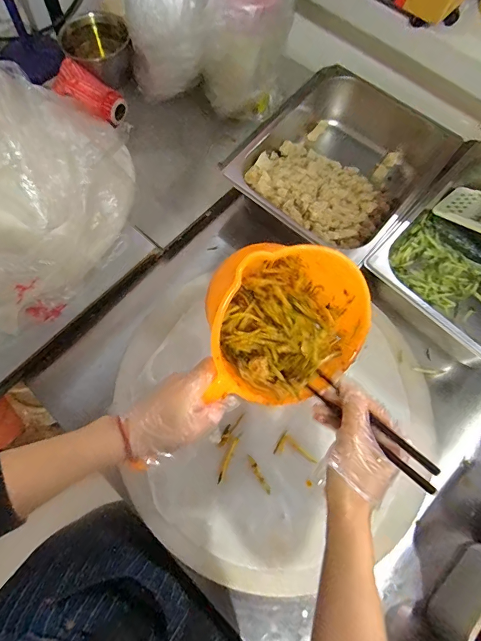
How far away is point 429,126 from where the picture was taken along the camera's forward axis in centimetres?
69.5

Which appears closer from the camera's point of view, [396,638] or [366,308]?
[366,308]

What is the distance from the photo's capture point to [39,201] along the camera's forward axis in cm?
44.9

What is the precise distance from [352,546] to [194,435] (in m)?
0.166

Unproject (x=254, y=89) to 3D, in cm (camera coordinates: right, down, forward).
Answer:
(2.4, -40.2, 66.2)

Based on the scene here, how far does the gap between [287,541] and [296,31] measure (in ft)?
3.026

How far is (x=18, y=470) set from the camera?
13.24 inches

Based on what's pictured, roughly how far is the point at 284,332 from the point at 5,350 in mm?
427

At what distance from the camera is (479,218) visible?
0.658m

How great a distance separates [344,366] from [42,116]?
0.480 meters

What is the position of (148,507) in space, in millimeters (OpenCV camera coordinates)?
(-127, 253, 531)

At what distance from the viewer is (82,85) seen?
2.113ft

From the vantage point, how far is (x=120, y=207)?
1.977ft

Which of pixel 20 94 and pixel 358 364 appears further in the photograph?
pixel 358 364

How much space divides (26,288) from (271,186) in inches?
16.10

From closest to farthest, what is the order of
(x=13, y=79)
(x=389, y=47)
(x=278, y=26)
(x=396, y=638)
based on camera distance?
(x=13, y=79)
(x=396, y=638)
(x=278, y=26)
(x=389, y=47)

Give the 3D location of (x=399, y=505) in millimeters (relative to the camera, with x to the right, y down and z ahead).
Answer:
(216, 254, 564)

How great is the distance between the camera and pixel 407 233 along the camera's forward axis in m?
0.687

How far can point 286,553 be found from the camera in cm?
53.5

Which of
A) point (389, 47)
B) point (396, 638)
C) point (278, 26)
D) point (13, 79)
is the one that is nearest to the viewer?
point (13, 79)

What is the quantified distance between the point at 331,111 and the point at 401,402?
0.525 metres

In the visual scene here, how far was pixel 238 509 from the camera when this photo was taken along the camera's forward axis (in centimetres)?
54.4
